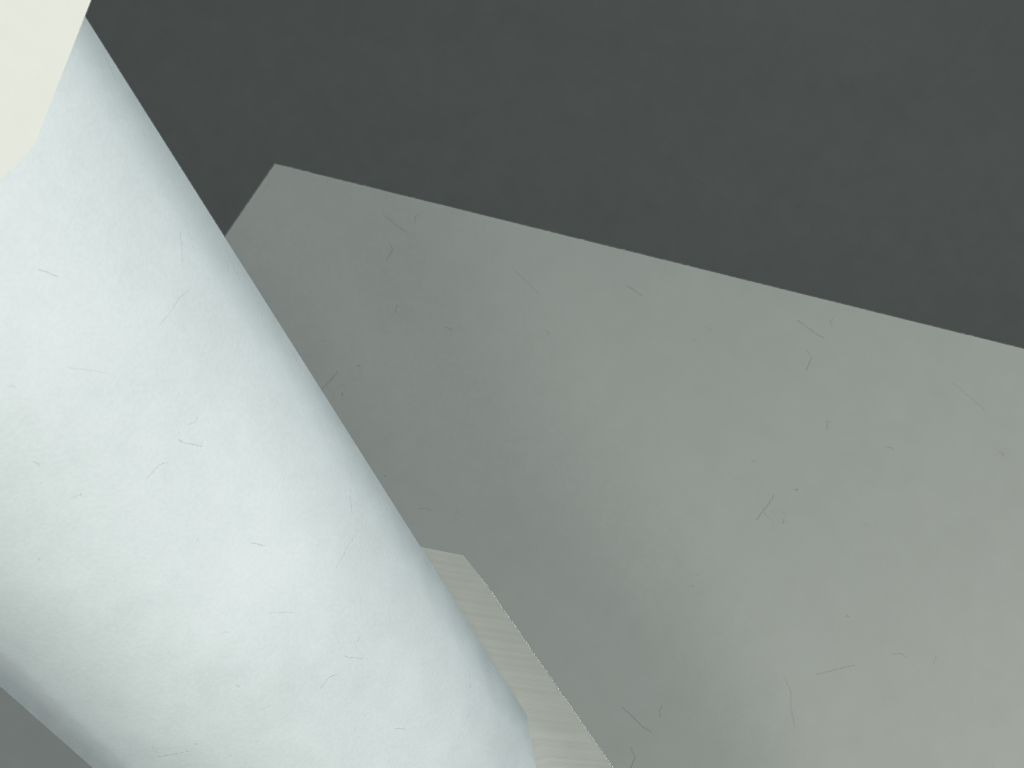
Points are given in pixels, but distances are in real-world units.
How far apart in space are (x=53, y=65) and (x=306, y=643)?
0.16m

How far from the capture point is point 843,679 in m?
0.70

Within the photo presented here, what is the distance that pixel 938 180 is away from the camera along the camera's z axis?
167.8 cm

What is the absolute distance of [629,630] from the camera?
72.4 cm

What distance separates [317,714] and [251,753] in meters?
0.01

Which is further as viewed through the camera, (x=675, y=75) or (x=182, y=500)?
(x=675, y=75)

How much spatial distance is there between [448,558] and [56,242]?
0.28m

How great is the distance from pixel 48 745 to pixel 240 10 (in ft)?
4.29

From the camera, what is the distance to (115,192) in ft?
0.94

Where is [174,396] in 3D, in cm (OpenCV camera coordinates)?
(-5.3, 0.2, 30.9)

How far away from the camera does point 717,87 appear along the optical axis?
5.842ft

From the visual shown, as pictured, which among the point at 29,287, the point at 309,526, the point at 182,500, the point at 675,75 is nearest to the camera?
the point at 29,287

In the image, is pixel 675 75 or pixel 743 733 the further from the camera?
pixel 675 75

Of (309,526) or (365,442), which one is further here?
(365,442)

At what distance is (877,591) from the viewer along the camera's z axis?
72.2 cm

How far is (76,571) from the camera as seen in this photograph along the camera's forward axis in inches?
12.52

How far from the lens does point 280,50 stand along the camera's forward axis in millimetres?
1884

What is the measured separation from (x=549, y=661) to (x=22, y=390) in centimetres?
45.6

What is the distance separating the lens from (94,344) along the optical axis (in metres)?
0.29

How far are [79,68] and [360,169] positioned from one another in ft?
4.92

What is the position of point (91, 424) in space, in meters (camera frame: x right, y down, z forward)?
(-0.063, 0.006, 0.297)

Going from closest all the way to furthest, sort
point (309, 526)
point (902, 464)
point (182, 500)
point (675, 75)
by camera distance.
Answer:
point (182, 500) < point (309, 526) < point (902, 464) < point (675, 75)

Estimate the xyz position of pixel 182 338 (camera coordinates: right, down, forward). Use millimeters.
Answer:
(-52, -7, 308)
